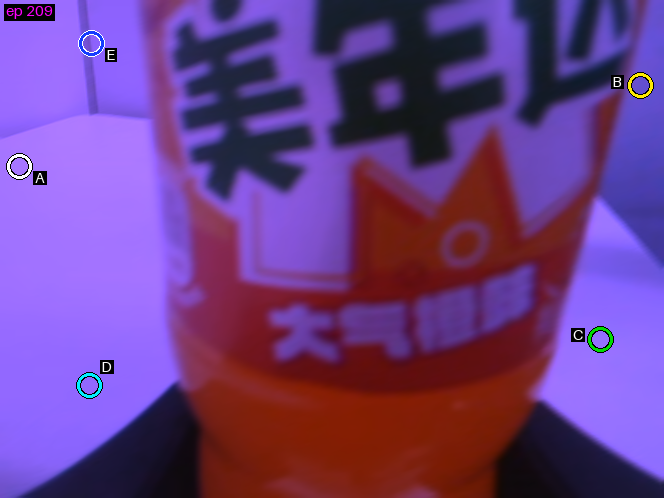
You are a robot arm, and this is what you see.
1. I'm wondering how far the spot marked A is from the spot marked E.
21.9 cm.
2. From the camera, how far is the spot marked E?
58.5 cm.
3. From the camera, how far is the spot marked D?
21.8 cm.
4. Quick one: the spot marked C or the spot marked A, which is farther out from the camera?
The spot marked A.
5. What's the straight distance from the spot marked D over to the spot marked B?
53.0 cm.
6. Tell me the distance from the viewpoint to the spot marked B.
49.7 cm.
